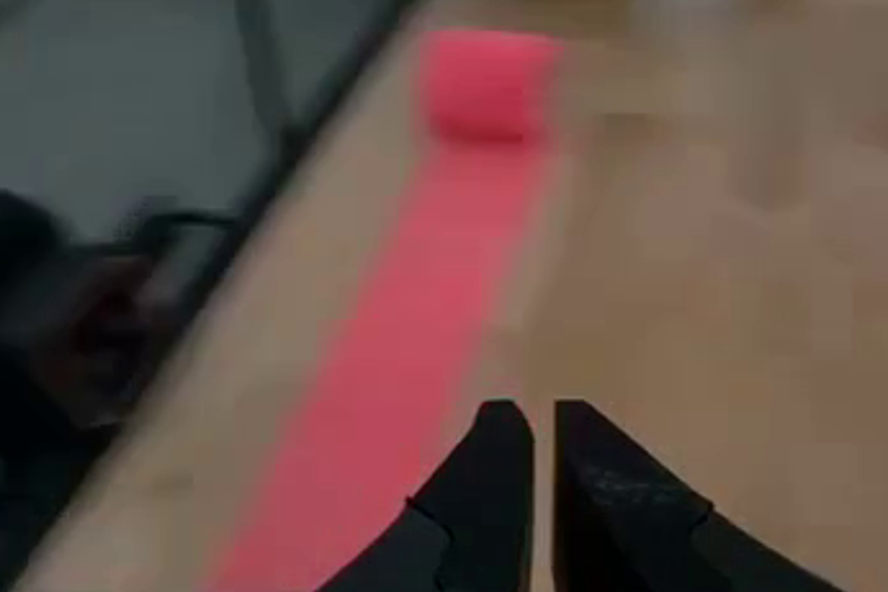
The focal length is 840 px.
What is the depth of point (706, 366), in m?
0.264
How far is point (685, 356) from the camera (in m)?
0.268
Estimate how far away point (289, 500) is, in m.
0.247
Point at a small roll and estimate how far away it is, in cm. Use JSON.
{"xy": [492, 88], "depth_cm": 34.2}
